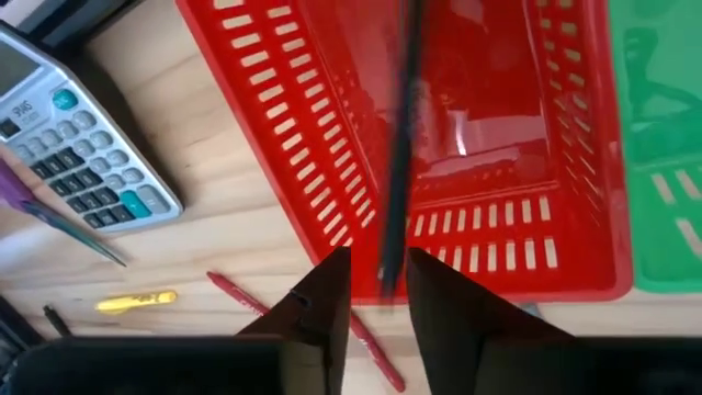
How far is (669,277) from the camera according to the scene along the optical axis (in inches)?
4.21

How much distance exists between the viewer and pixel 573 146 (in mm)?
126

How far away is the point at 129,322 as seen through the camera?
1.343ft

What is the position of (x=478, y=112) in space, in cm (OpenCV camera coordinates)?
(5.7, -3.8, 15.3)

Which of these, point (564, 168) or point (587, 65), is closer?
point (587, 65)

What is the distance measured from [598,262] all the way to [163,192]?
0.799ft

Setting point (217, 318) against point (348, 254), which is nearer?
point (348, 254)

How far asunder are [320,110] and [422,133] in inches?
1.92

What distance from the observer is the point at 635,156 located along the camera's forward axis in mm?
139

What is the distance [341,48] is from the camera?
0.16m

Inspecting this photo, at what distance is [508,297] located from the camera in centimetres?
13.0

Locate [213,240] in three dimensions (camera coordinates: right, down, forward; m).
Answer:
(-0.103, 0.031, 0.272)

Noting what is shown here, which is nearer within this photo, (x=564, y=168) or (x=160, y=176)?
(x=564, y=168)

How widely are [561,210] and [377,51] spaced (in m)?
0.10

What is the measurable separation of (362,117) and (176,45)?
113 mm

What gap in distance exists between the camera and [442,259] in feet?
0.51

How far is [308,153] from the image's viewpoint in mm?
157
